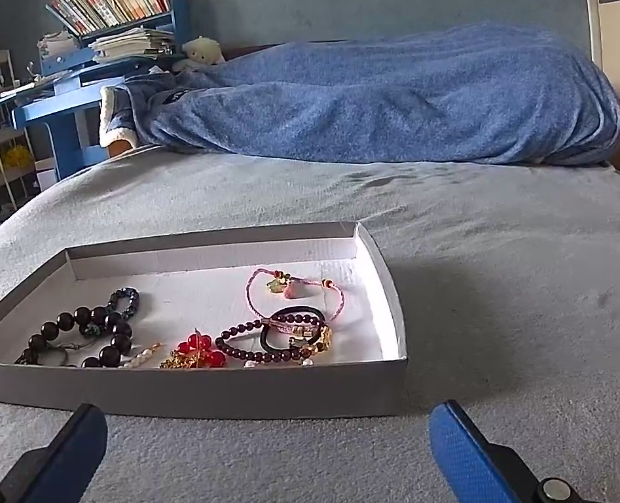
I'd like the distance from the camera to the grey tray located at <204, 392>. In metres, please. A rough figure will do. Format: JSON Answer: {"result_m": 0.18}
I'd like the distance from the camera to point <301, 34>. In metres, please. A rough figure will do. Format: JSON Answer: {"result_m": 1.61}
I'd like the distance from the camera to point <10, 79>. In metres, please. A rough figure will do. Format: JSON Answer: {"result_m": 1.67}
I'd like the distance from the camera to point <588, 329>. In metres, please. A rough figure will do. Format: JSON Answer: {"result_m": 0.25}
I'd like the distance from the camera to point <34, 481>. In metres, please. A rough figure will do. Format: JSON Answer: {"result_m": 0.06}
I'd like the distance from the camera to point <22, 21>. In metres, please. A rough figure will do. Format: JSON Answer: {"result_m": 1.55}
